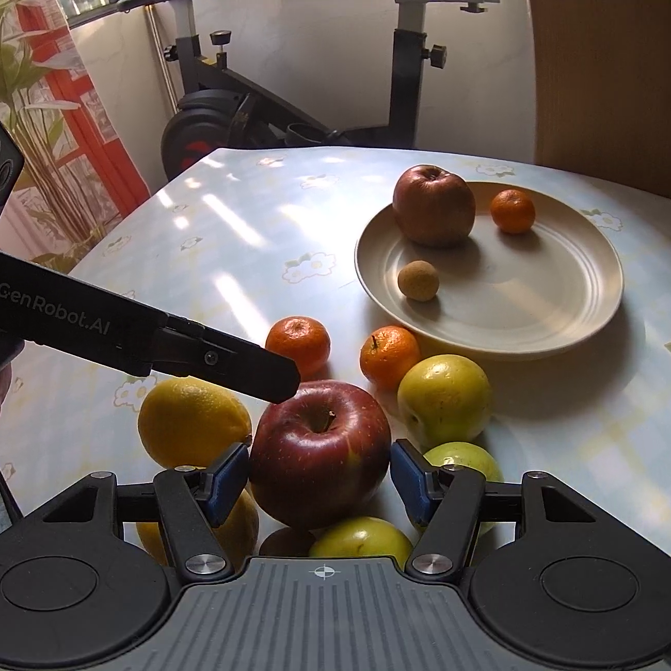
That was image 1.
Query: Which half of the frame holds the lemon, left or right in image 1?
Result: left
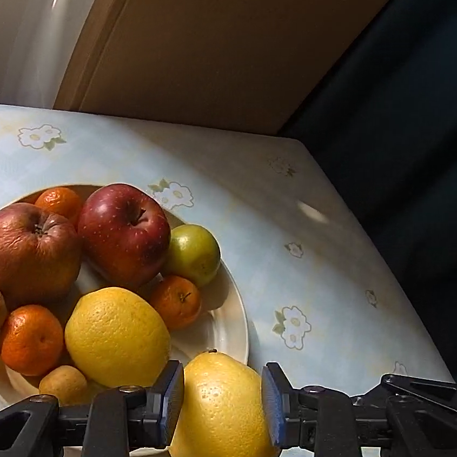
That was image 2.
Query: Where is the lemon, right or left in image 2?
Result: left
